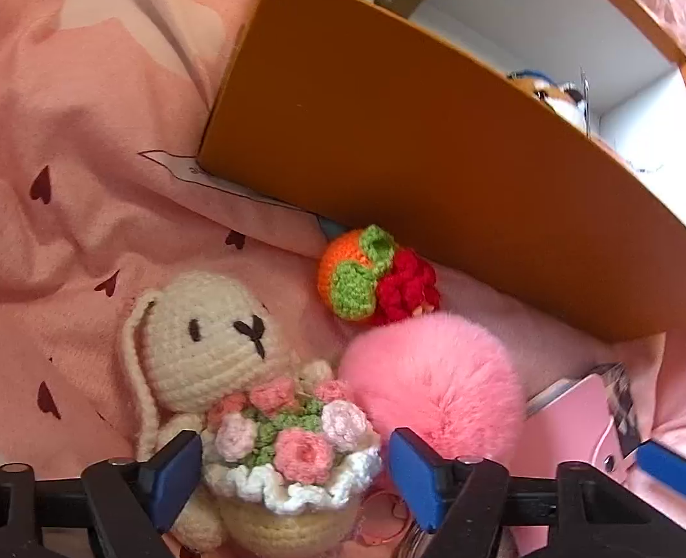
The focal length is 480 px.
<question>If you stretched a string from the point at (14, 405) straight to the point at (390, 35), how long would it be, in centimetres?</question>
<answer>15.5 cm</answer>
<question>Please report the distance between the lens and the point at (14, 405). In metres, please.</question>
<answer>0.117 m</answer>
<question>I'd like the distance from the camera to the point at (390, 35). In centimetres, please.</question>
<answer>12.5 cm</answer>
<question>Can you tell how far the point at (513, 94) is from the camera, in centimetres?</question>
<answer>13.4 cm</answer>
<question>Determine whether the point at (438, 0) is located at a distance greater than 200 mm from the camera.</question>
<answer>yes</answer>
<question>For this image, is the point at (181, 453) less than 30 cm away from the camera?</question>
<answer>yes</answer>
